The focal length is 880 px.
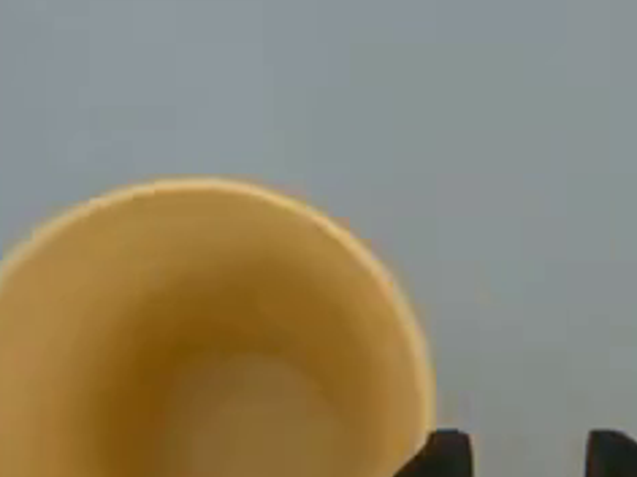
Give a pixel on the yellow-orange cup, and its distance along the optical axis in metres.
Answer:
(180, 407), 0.234 metres

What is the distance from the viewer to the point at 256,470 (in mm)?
230

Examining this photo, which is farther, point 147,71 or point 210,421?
point 147,71

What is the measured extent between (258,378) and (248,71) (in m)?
0.092

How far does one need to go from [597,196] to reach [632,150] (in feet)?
0.063

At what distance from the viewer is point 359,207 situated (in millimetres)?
257

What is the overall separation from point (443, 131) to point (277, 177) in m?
0.051

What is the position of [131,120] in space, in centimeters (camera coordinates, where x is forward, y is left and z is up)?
(26.5, 5.2, 3.3)

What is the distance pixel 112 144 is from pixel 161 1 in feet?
0.154

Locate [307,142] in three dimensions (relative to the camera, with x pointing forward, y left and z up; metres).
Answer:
(0.263, 0.002, 0.028)

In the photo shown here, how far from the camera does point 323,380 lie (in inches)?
9.15

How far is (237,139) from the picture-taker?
263 millimetres

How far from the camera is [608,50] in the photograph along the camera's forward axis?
0.271 meters

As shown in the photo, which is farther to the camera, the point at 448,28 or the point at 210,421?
the point at 448,28

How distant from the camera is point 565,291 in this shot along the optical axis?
25.1 centimetres

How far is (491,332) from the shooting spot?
0.248 metres

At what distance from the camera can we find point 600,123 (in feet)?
0.867
